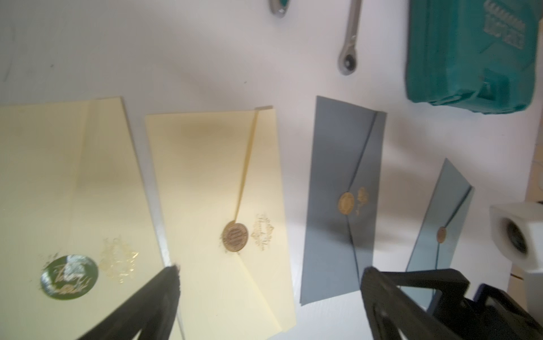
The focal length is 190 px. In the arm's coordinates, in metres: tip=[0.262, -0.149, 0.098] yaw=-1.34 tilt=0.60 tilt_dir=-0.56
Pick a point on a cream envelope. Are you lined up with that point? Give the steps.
Cream envelope: pixel (215, 152)
Spot straight below the gripper: (228, 222)
Offset right in the image ≈ -0.011 m
Offset up in the image ≈ 0.060 m
Image right, in the arm's axes = (cos(yaw), sin(yaw)) = (cos(-1.34), sin(-1.34)) = (0.229, -0.973)
Image up, in the arm's axes = (-sin(yaw), cos(yaw)) = (0.973, 0.229)
Move = offset right * image right + offset up * image up = -0.011 * (0.229, -0.973) + 0.060 * (0.973, 0.229) = (0.056, 0.024) m
New position = tip + move = (0.262, -0.149) + (0.056, 0.024) = (0.318, -0.125) m
Distance to move = sqrt(0.056^2 + 0.024^2) = 0.061 m
Lined up (within 0.02 m)? 0.061 >= 0.02, so no
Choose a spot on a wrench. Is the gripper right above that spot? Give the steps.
Wrench: pixel (348, 57)
Spot straight below the gripper: (228, 222)
Offset right in the image ≈ 0.137 m
Offset up in the image ≈ 0.162 m
Image right, in the arm's axes = (cos(yaw), sin(yaw)) = (cos(-1.34), sin(-1.34)) = (0.229, -0.973)
Image up, in the arm's axes = (-sin(yaw), cos(yaw)) = (0.973, 0.229)
Move = offset right * image right + offset up * image up = 0.137 * (0.229, -0.973) + 0.162 * (0.973, 0.229) = (0.189, -0.096) m
New position = tip + move = (0.262, -0.149) + (0.189, -0.096) = (0.451, -0.245) m
Distance to move = sqrt(0.189^2 + (-0.096)^2) = 0.212 m
Lined up (within 0.02 m)? 0.212 >= 0.02, so no
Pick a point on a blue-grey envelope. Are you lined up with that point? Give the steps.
Blue-grey envelope: pixel (432, 254)
Spot straight below the gripper: (228, 222)
Offset right in the image ≈ 0.334 m
Offset up in the image ≈ -0.095 m
Image right, in the arm's axes = (cos(yaw), sin(yaw)) = (cos(-1.34), sin(-1.34)) = (0.229, -0.973)
Image up, in the arm's axes = (-sin(yaw), cos(yaw)) = (0.973, 0.229)
Move = offset right * image right + offset up * image up = 0.334 * (0.229, -0.973) + (-0.095) * (0.973, 0.229) = (-0.016, -0.347) m
New position = tip + move = (0.262, -0.149) + (-0.016, -0.347) = (0.246, -0.496) m
Distance to move = sqrt((-0.016)^2 + (-0.347)^2) = 0.347 m
Lined up (within 0.02 m)? 0.347 >= 0.02, so no
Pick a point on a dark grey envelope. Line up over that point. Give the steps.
Dark grey envelope: pixel (349, 126)
Spot straight below the gripper: (228, 222)
Offset right in the image ≈ 0.144 m
Offset up in the image ≈ 0.090 m
Image right, in the arm's axes = (cos(yaw), sin(yaw)) = (cos(-1.34), sin(-1.34)) = (0.229, -0.973)
Image up, in the arm's axes = (-sin(yaw), cos(yaw)) = (0.973, 0.229)
Move = offset right * image right + offset up * image up = 0.144 * (0.229, -0.973) + 0.090 * (0.973, 0.229) = (0.121, -0.120) m
New position = tip + move = (0.262, -0.149) + (0.121, -0.120) = (0.383, -0.269) m
Distance to move = sqrt(0.121^2 + (-0.120)^2) = 0.170 m
Lined up before moving (within 0.02 m)? 0.170 >= 0.02, so no
